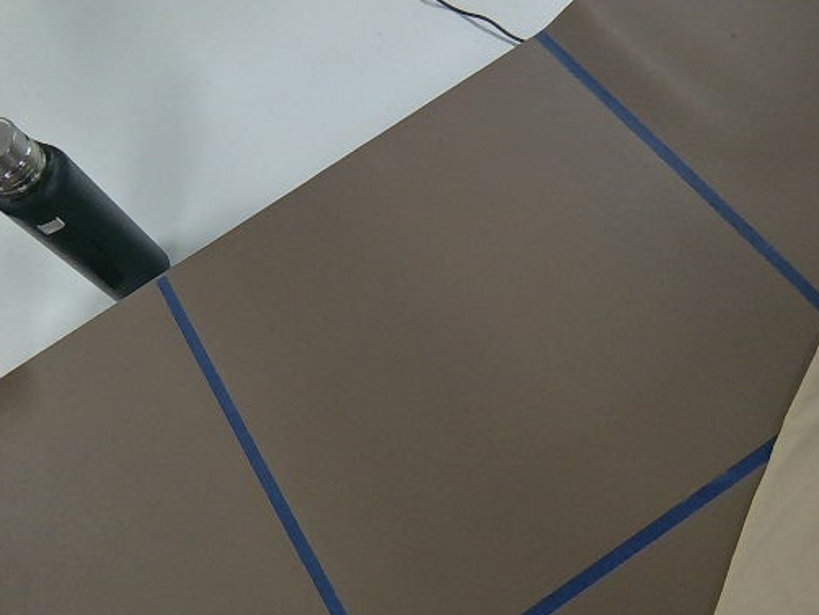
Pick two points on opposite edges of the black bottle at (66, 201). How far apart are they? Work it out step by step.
Actual size ≈ 6.7 cm
Endpoints: (34, 235), (89, 179)
Apparent size = √((89 − 34)² + (235 − 179)²) = 78 px
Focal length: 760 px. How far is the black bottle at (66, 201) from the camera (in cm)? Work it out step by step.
Depth = focal length × actual size ÷ apparent size = 760 × 6.7 ÷ 78 = 65.3 cm
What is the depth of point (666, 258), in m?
0.574
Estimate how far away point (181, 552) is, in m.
0.557
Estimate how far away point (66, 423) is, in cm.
61.9
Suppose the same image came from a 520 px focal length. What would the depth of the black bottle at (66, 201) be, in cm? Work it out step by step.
Depth = focal length × actual size ÷ apparent size = 520 × 6.7 ÷ 78 = 44.7 cm
